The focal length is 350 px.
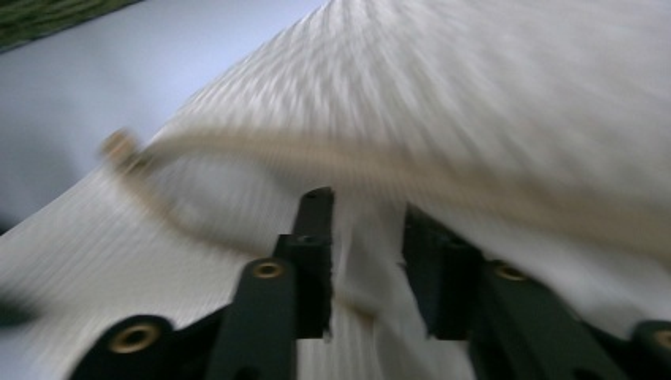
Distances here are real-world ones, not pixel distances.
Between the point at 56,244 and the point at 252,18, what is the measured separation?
0.538 ft

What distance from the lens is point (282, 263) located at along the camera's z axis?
7.3cm

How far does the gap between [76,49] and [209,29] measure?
0.248 ft

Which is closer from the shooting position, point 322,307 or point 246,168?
point 322,307

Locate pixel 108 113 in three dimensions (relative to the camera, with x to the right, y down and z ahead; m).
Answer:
(-0.116, -0.039, 0.175)

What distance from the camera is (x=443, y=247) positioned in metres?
0.077

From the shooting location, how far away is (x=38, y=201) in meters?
0.142

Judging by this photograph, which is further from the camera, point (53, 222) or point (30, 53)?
point (30, 53)

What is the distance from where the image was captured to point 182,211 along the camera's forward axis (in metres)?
0.148

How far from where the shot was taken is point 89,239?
13.4 centimetres

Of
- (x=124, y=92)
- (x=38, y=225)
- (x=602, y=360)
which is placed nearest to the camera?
(x=602, y=360)

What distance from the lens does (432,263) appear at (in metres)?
0.081

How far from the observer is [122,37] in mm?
204

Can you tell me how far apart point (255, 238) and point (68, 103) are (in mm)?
131

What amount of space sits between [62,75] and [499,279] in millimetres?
232

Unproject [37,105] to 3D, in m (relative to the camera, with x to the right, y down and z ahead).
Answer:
(-0.154, -0.044, 0.176)

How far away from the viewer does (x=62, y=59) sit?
7.62 inches
